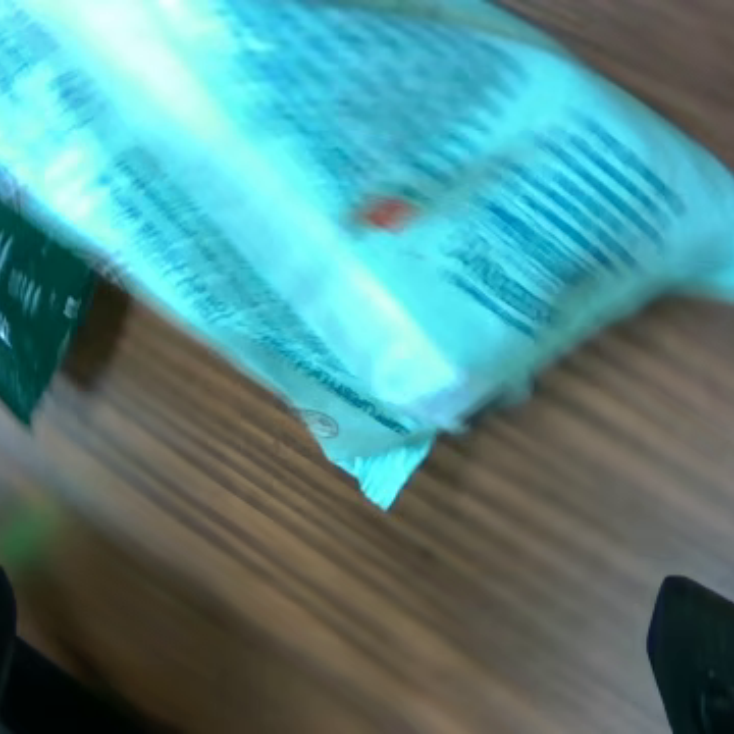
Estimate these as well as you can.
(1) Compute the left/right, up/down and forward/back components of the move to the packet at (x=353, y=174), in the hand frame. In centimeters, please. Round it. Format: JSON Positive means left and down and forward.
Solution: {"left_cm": 0, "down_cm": -6, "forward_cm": 1}
